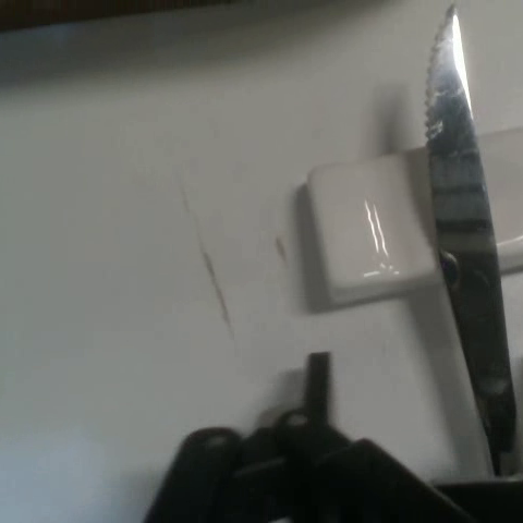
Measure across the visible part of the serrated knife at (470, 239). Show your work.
Actual size ~ 1.6 cm
Endpoints: (438, 245), (493, 236)
Size in the image = sqrt((493 - 438)**2 + (245 - 236)**2) = 56 px
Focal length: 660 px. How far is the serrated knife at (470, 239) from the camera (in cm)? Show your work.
Distance from the camera = focal length * actual size / size in the image = 660 * 1.6 / 56 = 18.9 cm
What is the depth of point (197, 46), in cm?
23.0
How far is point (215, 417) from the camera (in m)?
0.207
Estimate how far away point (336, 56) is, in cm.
23.0
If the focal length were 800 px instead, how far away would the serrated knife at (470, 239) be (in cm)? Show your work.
Distance from the camera = focal length * actual size / size in the image = 800 * 1.6 / 56 = 22.9 cm
